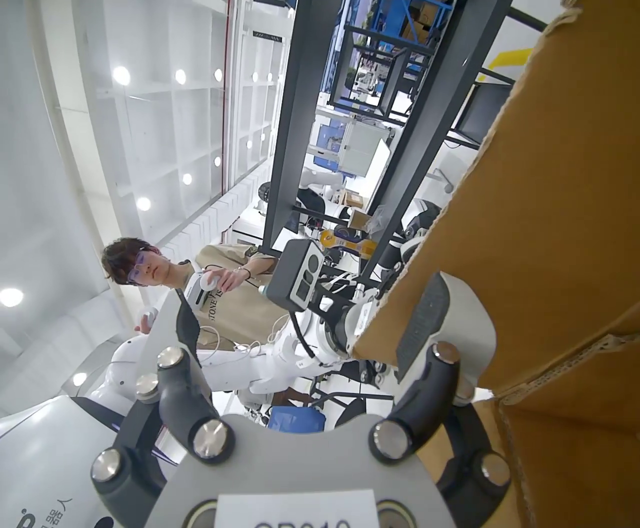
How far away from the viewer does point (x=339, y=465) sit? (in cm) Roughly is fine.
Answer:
5 cm
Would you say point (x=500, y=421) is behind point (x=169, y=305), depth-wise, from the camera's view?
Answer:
Yes
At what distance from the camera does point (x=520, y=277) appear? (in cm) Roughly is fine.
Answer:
12 cm
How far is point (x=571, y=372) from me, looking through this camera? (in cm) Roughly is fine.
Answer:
14 cm
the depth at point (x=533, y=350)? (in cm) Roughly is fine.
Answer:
14 cm
